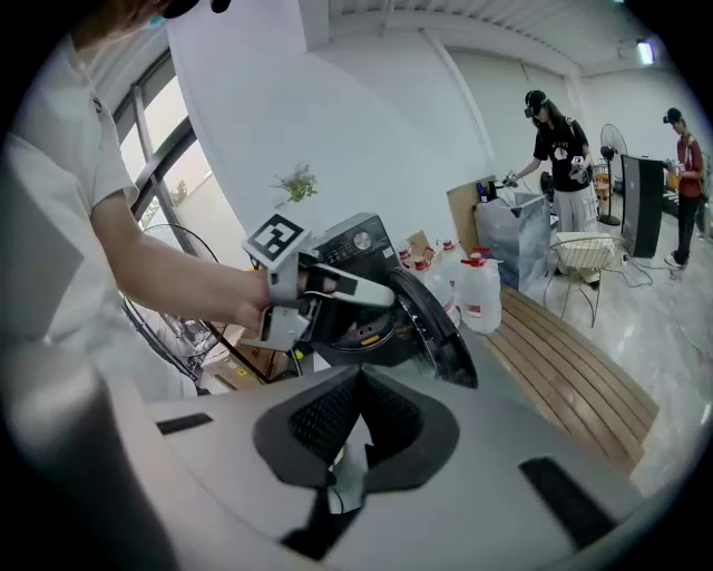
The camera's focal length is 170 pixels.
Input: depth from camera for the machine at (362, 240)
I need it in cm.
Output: 62.5
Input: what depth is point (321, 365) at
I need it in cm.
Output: 122.7
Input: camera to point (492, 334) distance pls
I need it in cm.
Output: 90.2
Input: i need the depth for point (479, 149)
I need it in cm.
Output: 110.5
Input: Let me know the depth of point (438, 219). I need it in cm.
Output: 133.5
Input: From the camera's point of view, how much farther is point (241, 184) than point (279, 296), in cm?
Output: 88.5
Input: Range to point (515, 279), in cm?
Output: 113.2
